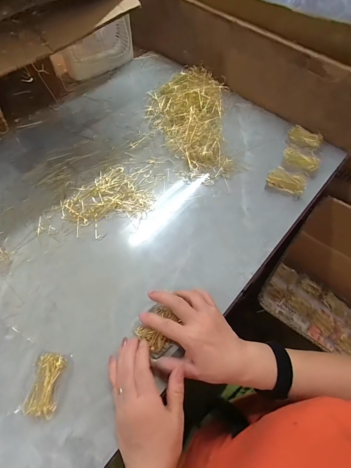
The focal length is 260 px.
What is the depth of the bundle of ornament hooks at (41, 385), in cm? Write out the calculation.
Edges: (55, 353), (35, 417)
Actual size ≈ 8.7 cm
Apparent size = sqrt((55 - 35)^2 + (417 - 353)^2) = 67 px
Distance from the camera = focal length * actual size / apparent size = 260 * 8.7 / 67 = 33.8 cm
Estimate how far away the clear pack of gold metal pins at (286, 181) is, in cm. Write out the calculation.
Edges: (267, 175), (305, 188)
Actual size ≈ 7.9 cm
Apparent size = sqrt((305 - 267)^2 + (188 - 175)^2) = 40 px
Distance from the camera = focal length * actual size / apparent size = 260 * 7.9 / 40 = 51.4 cm
